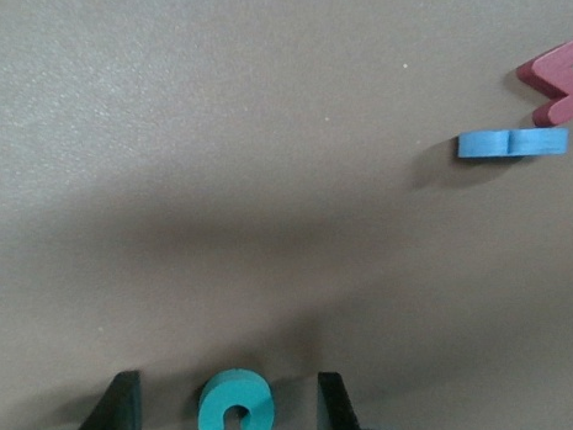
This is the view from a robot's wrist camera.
Q1. Give the 3D distance separating point (388, 143) and point (144, 83). A rough figure will do.
A1. Around 8 centimetres, point to point.

Q2. Give me the direct distance from point (51, 362) to point (290, 297). A rough figure will do.
A2. ~8 centimetres

Q3. Give the depth of point (231, 231) relative to the camera. A rough figure will do.
A3. Looks like 15 centimetres.

Q4. How far apart are point (438, 185) and point (91, 221) in real space, point to point? A rough figure will do.
A4. About 12 centimetres.

Q5. Relative to the camera, is point (144, 83) nearer than point (438, 185)? Answer yes or no.
A5. yes

Q6. Point (91, 221) is how far from the camera? A rough figure will do.
A6. It's roughly 14 centimetres from the lens.

Q7. How far does the camera sit from point (51, 362)? A rough figure will do.
A7. It's 14 centimetres away.

Q8. depth from camera for point (290, 297)
A rough figure will do.
A8. I'd say 16 centimetres.

